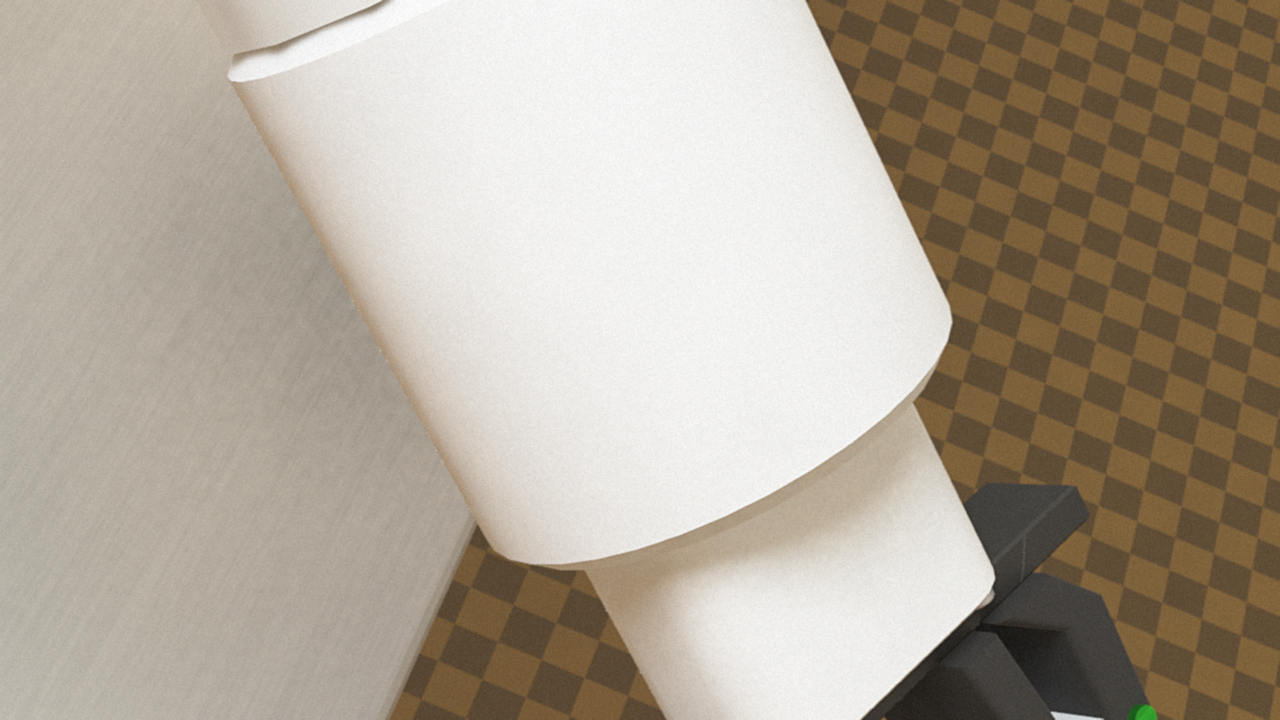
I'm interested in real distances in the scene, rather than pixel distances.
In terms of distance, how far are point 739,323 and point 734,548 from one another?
0.113 ft

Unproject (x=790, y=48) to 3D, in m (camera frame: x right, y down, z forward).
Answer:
(0.018, -0.037, 0.279)

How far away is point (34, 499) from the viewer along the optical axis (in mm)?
605

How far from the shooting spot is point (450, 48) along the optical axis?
261 mm

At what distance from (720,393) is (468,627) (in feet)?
4.25

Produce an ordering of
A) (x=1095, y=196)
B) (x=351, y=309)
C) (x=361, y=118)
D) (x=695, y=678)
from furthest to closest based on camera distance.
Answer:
(x=1095, y=196) > (x=351, y=309) > (x=695, y=678) > (x=361, y=118)

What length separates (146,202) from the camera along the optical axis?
67.1 centimetres

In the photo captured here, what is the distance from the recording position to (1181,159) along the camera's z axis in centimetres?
199.7

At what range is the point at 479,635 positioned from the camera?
1551mm

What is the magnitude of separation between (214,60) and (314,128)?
1.480ft

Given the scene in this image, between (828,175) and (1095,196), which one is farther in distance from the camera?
(1095,196)

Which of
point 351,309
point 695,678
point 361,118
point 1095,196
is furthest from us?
point 1095,196

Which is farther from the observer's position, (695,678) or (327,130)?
(695,678)

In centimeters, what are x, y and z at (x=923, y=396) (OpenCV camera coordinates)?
(21.3, 2.7, 176.9)

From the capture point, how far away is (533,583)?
5.200 feet

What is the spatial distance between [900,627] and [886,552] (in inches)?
0.40

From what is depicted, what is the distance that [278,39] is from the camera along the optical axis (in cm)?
26.9

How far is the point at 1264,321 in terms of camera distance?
6.256 ft

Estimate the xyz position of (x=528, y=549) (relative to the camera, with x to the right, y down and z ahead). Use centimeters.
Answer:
(-1.4, 2.3, 29.3)

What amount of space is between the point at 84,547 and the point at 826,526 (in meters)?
0.34

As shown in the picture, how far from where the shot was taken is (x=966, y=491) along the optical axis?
1.73 meters

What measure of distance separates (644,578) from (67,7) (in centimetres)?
46.4

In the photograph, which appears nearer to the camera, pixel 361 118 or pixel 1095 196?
pixel 361 118
